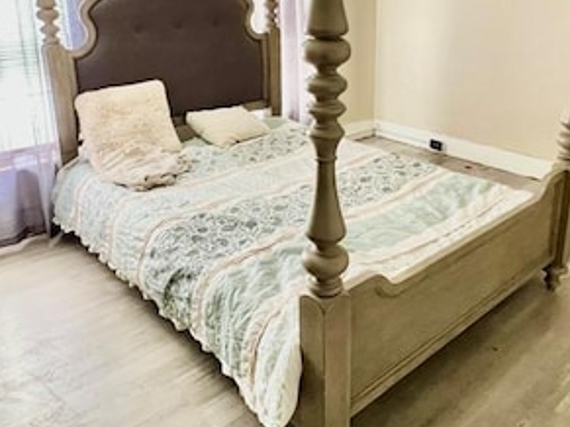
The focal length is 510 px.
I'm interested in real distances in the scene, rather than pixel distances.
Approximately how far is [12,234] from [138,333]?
1.24 metres

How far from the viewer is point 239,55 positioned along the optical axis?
3.49m

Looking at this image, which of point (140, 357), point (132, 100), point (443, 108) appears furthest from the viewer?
point (443, 108)

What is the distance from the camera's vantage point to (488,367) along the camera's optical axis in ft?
7.09

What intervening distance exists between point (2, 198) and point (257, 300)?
1.98 meters

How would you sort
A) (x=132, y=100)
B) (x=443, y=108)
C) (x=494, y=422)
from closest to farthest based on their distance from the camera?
(x=494, y=422), (x=132, y=100), (x=443, y=108)

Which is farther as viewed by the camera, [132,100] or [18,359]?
[132,100]

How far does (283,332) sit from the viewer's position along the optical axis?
169cm

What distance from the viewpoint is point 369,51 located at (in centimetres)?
469

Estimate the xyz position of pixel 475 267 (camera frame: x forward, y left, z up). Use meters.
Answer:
(2.04, -0.75, -0.20)

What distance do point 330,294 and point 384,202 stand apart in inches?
40.6

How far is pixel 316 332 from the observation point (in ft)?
5.08

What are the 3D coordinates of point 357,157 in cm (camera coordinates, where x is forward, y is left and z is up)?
(295, -43, 34)

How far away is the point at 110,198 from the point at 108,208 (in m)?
0.06

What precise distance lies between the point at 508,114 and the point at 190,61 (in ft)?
8.24

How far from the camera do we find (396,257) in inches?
77.9

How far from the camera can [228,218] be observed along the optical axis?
2.31 m

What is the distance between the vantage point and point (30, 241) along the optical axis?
3.18 metres

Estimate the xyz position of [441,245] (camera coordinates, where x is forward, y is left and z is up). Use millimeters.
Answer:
(2064, -630, -114)

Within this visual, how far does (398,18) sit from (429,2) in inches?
14.3

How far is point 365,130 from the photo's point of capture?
4967 mm

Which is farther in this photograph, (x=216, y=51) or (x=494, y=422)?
(x=216, y=51)
